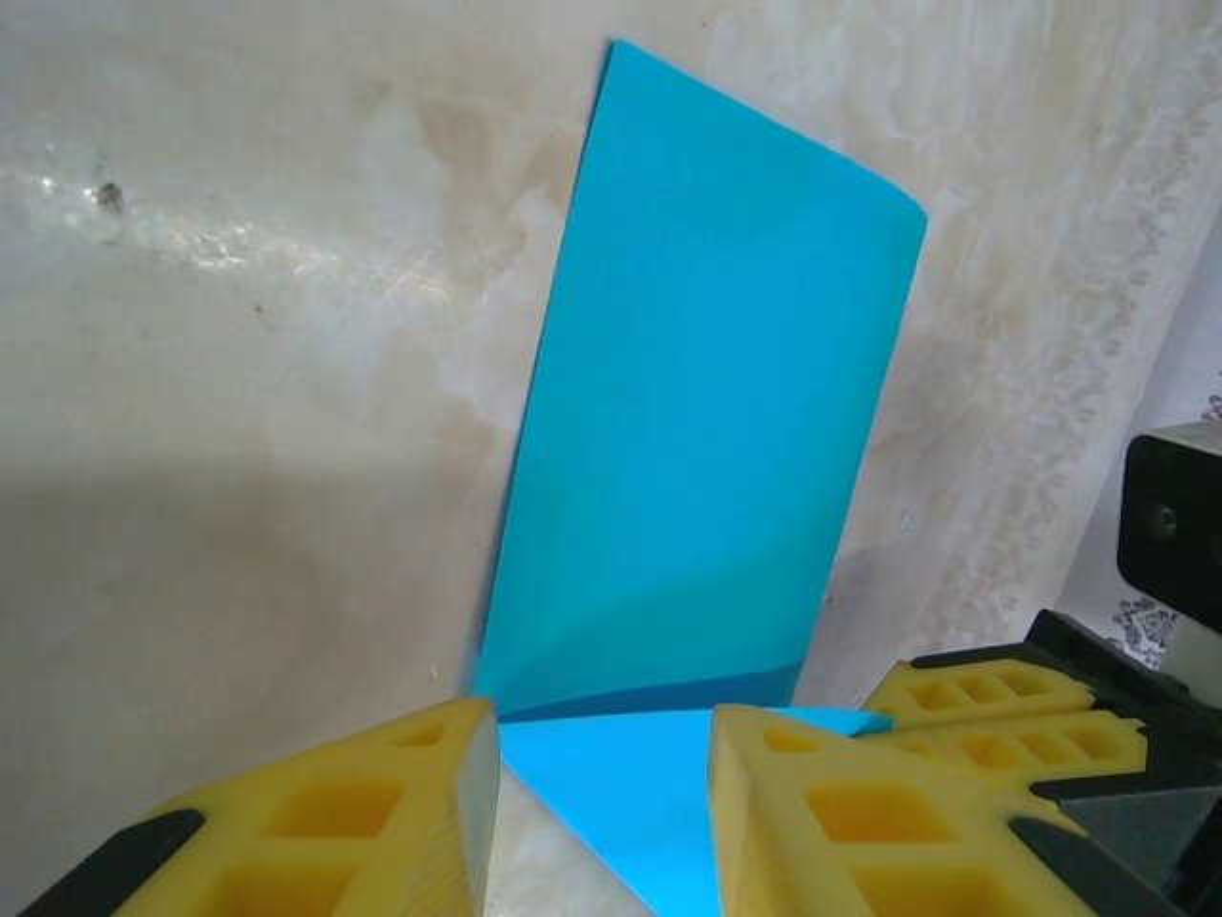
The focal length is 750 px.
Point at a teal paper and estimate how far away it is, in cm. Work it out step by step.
Location: (736, 268)
Edge pixels: (629, 688), (771, 122)
Size in pixels = √((771 − 629)² + (688 − 122)²) = 584 px
Real size ≈ 10.5 cm
Distance = focal length × real size / size in pixels = 750 × 10.5 / 584 = 13.5 cm
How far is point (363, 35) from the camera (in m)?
0.07
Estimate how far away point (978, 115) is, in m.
0.18
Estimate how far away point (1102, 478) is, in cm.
56.7
